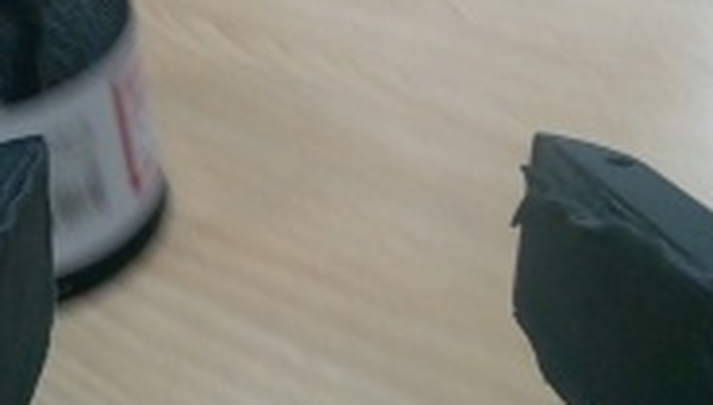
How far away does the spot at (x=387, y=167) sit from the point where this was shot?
Around 27.6 centimetres
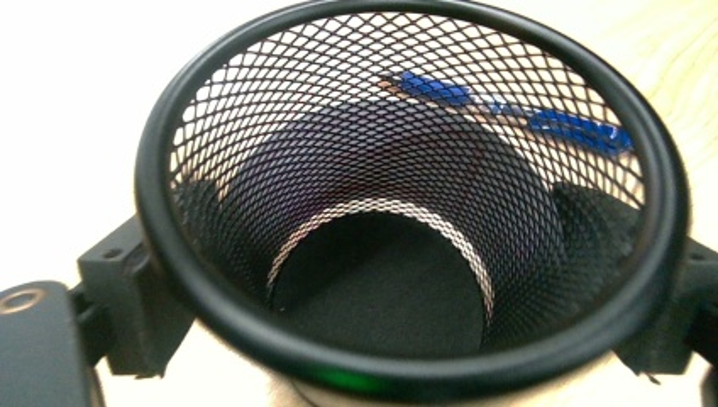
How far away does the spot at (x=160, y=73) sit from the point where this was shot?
Around 23.6 centimetres
